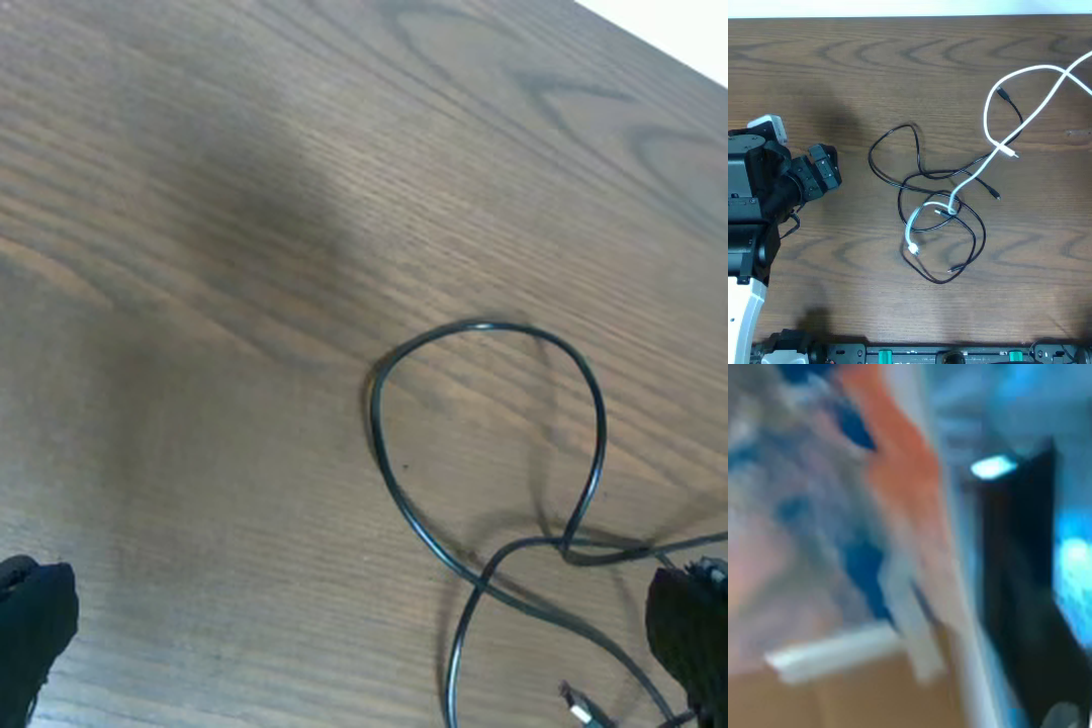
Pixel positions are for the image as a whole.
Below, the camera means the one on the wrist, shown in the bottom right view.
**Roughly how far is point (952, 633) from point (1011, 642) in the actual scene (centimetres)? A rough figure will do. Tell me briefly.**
That's roughly 10 centimetres.

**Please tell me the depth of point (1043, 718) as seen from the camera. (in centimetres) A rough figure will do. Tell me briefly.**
About 107 centimetres from the camera.

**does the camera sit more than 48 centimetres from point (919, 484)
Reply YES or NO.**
YES

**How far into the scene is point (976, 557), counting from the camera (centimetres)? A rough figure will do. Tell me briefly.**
It's roughly 118 centimetres from the lens.

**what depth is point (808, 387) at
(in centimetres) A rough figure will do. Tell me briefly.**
The camera is 112 centimetres from point (808, 387).

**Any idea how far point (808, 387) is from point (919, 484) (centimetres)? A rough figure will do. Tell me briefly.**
Roughly 22 centimetres.

